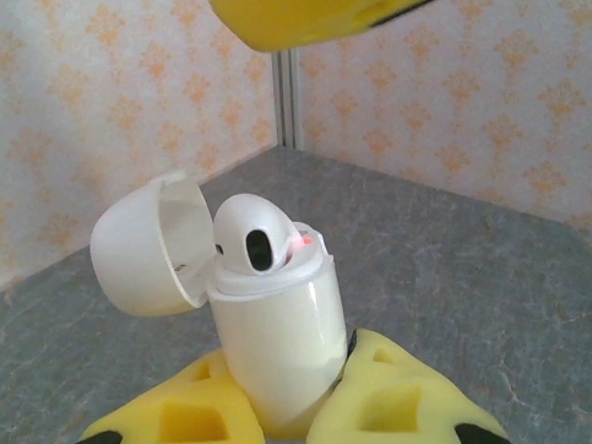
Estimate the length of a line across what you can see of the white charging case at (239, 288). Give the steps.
Physical size ≈ 4.3 cm
Endpoints: (129, 195), (338, 372)
Apparent size = √((338 - 129)² + (372 - 195)²) = 274 px
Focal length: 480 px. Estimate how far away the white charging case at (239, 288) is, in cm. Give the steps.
Depth = focal length · physical size / apparent size = 480 · 4.3 / 274 = 7.5 cm
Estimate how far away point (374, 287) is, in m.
0.58
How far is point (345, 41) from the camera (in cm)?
83.8
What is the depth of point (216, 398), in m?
0.07
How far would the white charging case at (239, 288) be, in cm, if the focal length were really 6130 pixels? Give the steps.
Depth = focal length · physical size / apparent size = 6130 · 4.3 / 274 = 96.2 cm
